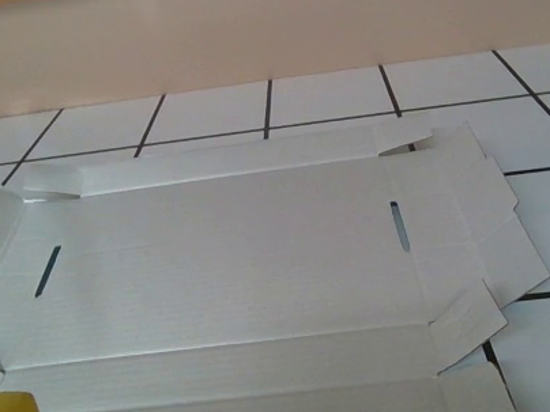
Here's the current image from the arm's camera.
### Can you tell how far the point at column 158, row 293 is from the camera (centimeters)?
27.9 cm

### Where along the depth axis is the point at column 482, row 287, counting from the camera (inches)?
9.4 in

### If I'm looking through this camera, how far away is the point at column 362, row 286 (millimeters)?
259 mm

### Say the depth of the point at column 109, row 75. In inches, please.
19.5 in

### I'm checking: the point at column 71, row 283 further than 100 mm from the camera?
yes

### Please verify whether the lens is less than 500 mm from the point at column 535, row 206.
yes

